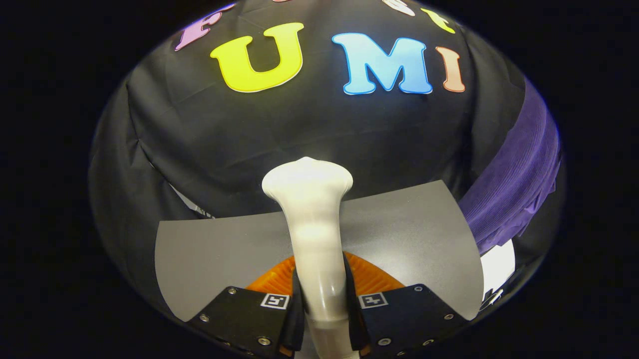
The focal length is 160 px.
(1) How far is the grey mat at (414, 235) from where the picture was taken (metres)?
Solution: roughly 0.182 metres
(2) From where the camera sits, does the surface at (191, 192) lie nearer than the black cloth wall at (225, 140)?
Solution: no
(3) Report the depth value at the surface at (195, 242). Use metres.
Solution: roughly 0.195 metres
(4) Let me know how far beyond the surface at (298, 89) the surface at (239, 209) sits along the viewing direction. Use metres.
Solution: roughly 0.328 metres
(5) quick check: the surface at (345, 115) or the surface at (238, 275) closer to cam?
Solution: the surface at (238, 275)
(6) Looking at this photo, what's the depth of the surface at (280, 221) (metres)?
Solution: roughly 0.215 metres
